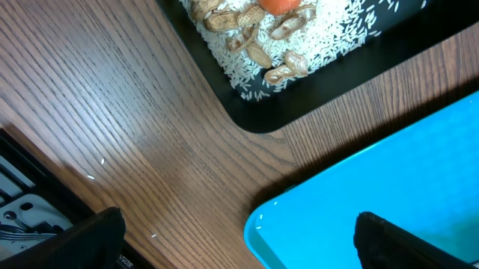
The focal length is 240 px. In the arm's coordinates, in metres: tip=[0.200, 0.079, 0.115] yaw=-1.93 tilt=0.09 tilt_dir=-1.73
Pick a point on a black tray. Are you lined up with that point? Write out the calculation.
Black tray: pixel (415, 29)
Going straight down, the gripper lands at: (226, 113)
Gap right in the image ≈ 0.135 m
Gap up in the image ≈ 0.068 m
Image right, in the arm's axes = (cos(yaw), sin(yaw)) = (cos(-1.93), sin(-1.93)) = (-0.352, -0.936)
Image up, in the arm's axes = (-sin(yaw), cos(yaw)) = (0.936, -0.352)
Move = gap right · image right + gap up · image up = 0.135 · (-0.352, -0.936) + 0.068 · (0.936, -0.352) = (0.016, -0.150) m
Goal = tip + move = (0.200, 0.079) + (0.016, -0.150) = (0.216, -0.071) m
Distance to move = √(0.016² + (-0.150)²) = 0.151 m
Lined up (within 0.02 m)? 0.151 ≥ 0.02, so no
